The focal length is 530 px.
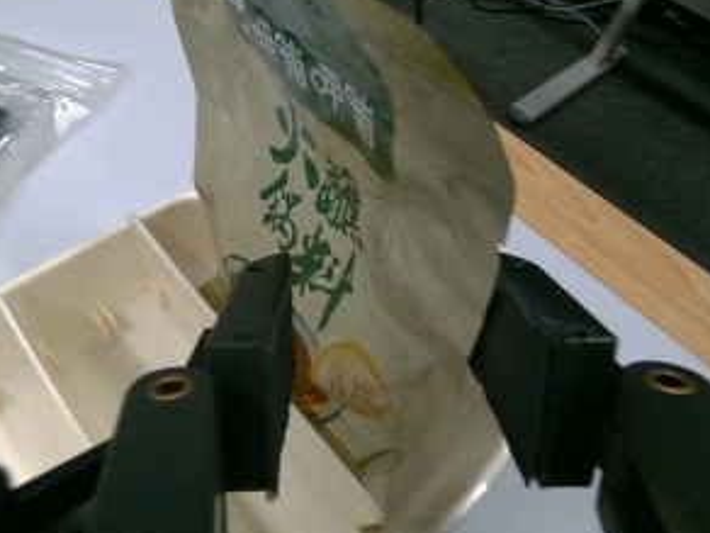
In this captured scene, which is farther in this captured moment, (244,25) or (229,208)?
(229,208)

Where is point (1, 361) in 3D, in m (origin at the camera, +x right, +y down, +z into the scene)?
(-0.126, 0.034, 0.184)

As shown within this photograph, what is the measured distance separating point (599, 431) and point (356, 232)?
2.59 inches

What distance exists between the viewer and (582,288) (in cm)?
27.4

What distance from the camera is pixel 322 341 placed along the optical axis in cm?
14.8

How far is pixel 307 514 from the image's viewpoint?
195 mm

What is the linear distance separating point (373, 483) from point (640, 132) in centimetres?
153.3

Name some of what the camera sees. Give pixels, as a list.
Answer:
- pouch (336, 149)

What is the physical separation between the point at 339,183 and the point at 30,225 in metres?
0.20

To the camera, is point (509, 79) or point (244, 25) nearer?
point (244, 25)

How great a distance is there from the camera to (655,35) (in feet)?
5.49

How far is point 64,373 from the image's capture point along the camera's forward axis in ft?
0.67

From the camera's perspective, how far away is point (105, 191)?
0.26 m

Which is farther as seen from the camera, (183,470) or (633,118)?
(633,118)

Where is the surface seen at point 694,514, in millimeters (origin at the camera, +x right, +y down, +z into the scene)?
(33, 24, 52)

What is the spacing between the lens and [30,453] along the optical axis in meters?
0.19

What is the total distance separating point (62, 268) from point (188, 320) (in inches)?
1.89

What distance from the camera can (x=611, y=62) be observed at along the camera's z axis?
1.50m
